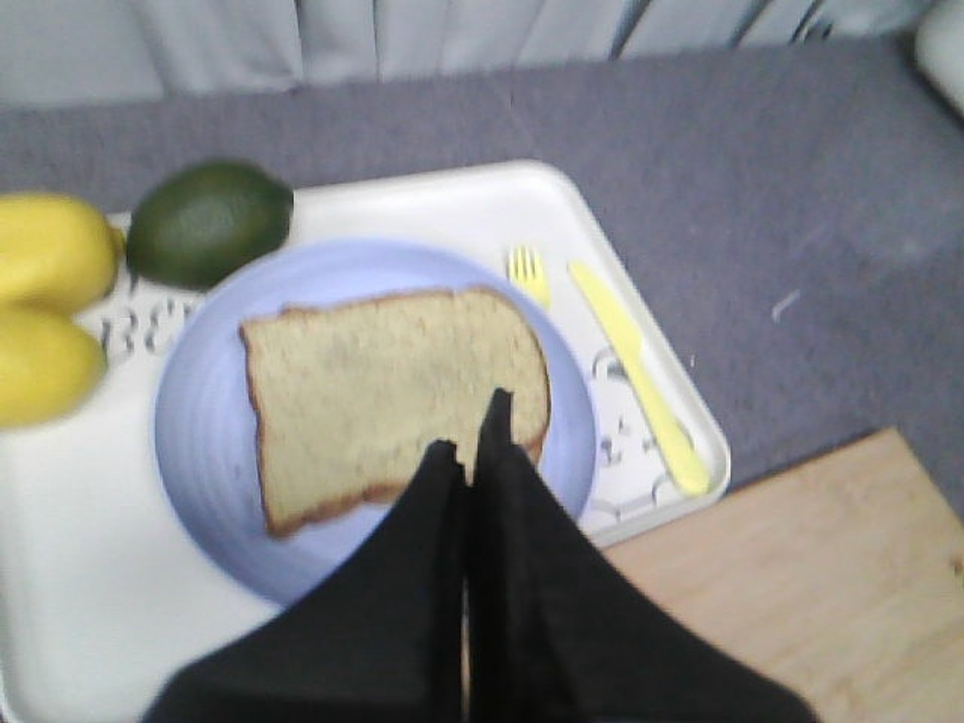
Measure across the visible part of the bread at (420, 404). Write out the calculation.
Actual size: about 13.6 cm
Opposite edges: (258, 425), (546, 388)
Size in pixels = sqrt((546 - 258)^2 + (425 - 388)^2) = 290 px
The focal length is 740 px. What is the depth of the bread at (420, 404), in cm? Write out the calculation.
Depth = focal length * actual size / size in pixels = 740 * 13.6 / 290 = 34.7 cm
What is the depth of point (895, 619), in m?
0.415
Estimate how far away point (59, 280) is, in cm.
34.7
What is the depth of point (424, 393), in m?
0.351
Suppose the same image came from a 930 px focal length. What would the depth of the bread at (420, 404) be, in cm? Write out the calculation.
Depth = focal length * actual size / size in pixels = 930 * 13.6 / 290 = 43.6 cm
